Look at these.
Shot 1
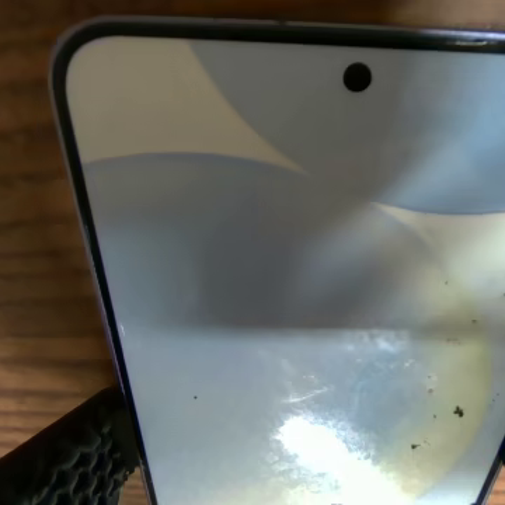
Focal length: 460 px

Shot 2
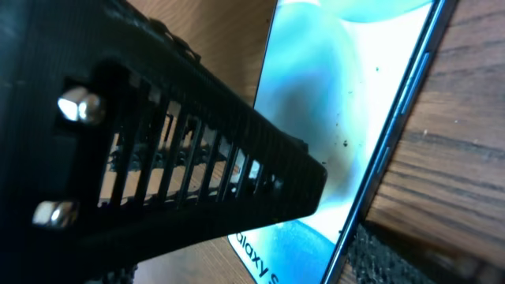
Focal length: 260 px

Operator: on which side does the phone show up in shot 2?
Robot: Right.
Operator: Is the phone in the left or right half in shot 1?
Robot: Right.
